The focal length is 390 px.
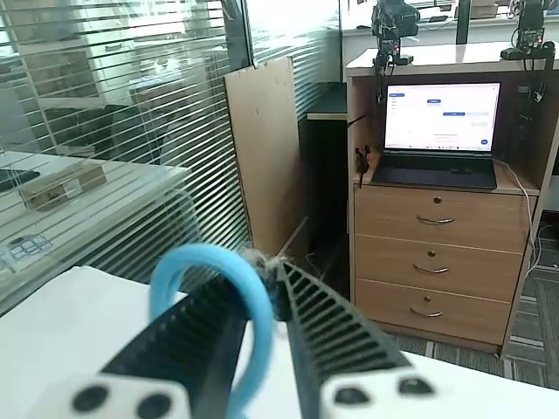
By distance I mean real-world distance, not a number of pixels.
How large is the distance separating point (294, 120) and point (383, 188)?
519mm

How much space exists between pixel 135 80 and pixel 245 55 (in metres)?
0.464

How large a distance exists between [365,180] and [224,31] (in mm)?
604

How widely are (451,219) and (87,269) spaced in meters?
0.974

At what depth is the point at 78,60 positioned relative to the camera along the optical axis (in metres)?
0.749

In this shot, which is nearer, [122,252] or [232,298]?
[232,298]

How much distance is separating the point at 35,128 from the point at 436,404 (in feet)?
2.645

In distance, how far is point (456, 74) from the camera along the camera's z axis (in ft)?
3.921

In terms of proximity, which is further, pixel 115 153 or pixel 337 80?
pixel 337 80

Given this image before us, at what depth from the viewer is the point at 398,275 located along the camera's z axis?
133.8 cm

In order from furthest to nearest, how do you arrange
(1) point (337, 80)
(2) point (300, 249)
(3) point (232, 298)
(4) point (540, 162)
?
1. (1) point (337, 80)
2. (2) point (300, 249)
3. (4) point (540, 162)
4. (3) point (232, 298)

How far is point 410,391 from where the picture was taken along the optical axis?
0.075m

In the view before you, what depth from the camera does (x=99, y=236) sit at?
844mm

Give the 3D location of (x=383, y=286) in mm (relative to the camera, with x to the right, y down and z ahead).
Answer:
(337, 270, 1380)

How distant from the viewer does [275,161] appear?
1.432m

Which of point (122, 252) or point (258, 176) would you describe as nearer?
point (122, 252)

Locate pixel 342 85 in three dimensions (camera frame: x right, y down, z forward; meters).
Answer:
(0.290, -0.657, 2.072)

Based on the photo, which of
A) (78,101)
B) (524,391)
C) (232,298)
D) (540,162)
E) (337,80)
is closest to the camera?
(232,298)

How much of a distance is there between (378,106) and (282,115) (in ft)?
1.165

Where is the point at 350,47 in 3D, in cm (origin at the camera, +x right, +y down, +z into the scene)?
(32.4, -83.6, 203.1)

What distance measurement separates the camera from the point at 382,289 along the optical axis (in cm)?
138.9

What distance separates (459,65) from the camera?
3.315 feet

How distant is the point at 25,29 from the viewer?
2.149ft
